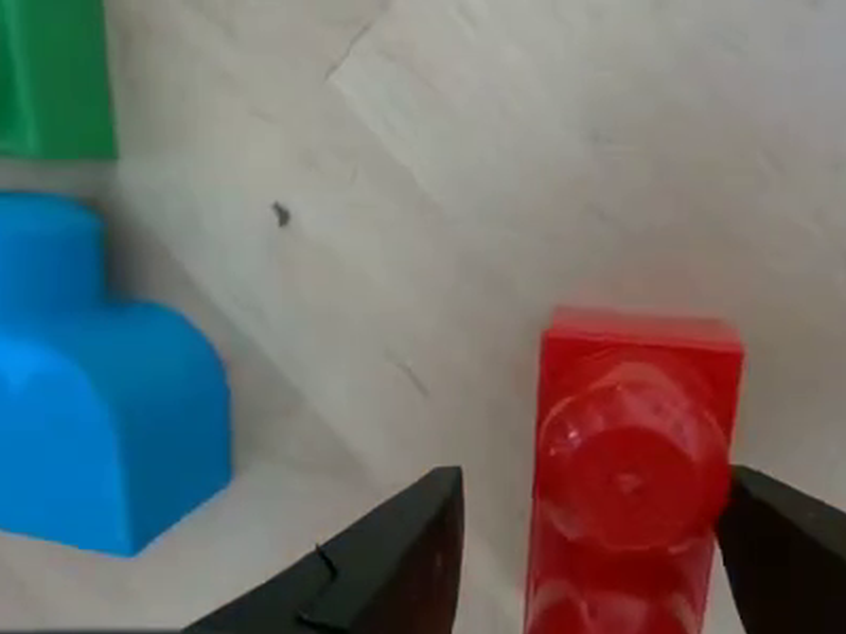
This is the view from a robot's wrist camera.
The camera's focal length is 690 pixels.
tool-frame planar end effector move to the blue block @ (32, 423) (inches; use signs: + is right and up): (-3, 0)
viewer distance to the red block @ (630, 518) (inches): 3
